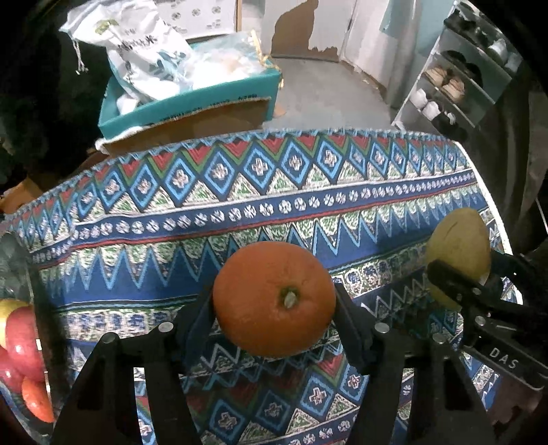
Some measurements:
need distance the patterned worktop at (x=240, y=205) to the round orange at (x=274, y=298)
(1) 0.23 m (2) 0.11 m (3) 0.16 m (4) 0.08 m

2

How far is pixel (x=142, y=270) to pixel (x=215, y=117)?
(1) 0.20 m (2) 0.32 m

2

Could you estimate how far the patterned worktop at (x=240, y=205) is from the camera?
(1) 0.39 m (2) 0.18 m

2

Tell me the depth offset from pixel (x=215, y=117) to pixel (x=341, y=80).
(1) 0.40 m (2) 0.72 m

2

Ranking the round orange at (x=274, y=298) and pixel (x=142, y=270) by distance from the camera, which comes out farther?
(1) pixel (x=142, y=270) (2) the round orange at (x=274, y=298)

1

Between pixel (x=375, y=266) and pixel (x=358, y=132), which is nearer the lens?
(1) pixel (x=358, y=132) (2) pixel (x=375, y=266)

2

At what distance from the camera does pixel (x=247, y=193) appear?
(1) 0.32 m (2) 0.18 m

2

Estimate how far from the lens pixel (x=282, y=265) is.
(1) 0.09 m (2) 0.17 m (3) 0.30 m

1

